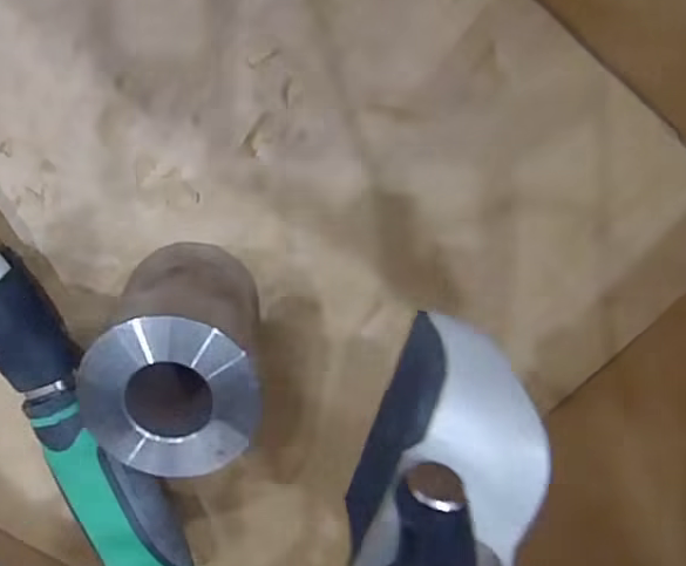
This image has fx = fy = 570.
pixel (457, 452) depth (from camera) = 0.086 m
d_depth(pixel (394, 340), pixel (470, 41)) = 0.025 m
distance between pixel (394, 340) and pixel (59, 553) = 0.141 m
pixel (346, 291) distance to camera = 0.163 m
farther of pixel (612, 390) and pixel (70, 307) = Pixel (612, 390)
